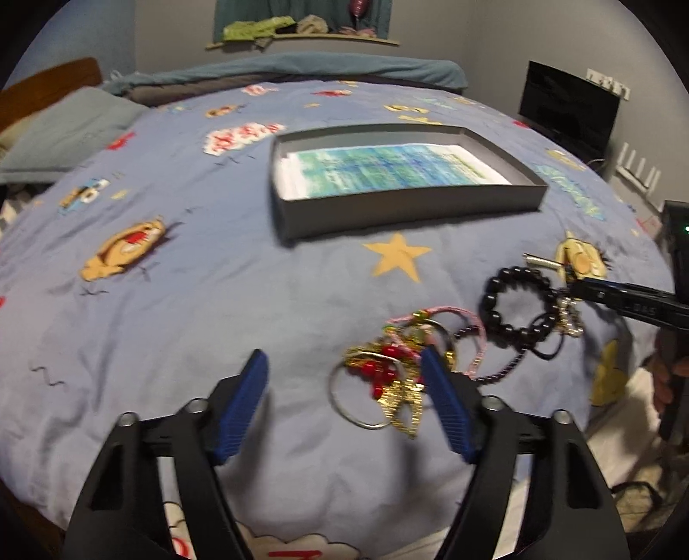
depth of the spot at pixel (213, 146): 35 cm
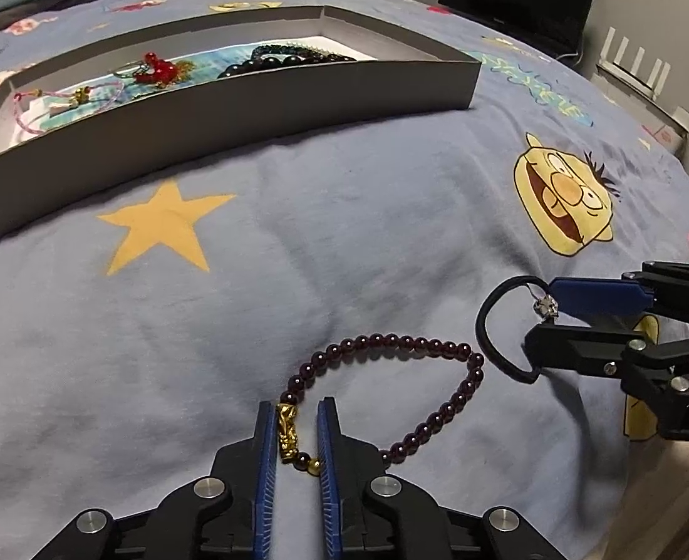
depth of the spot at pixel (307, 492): 10 cm
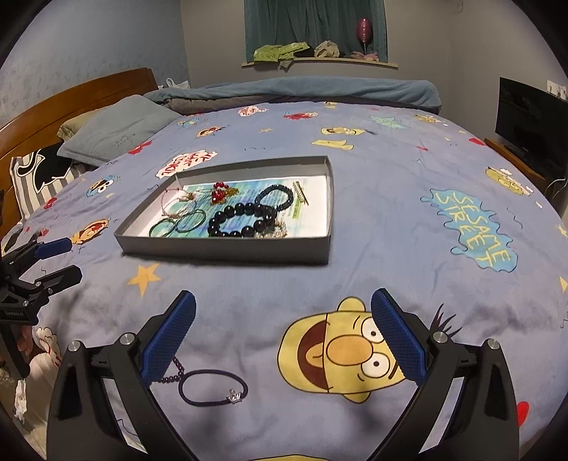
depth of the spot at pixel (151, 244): 23 cm
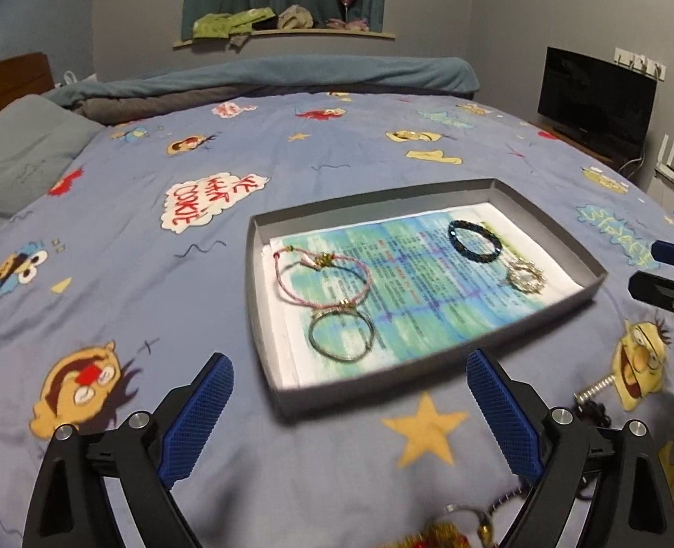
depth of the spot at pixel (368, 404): 18 cm
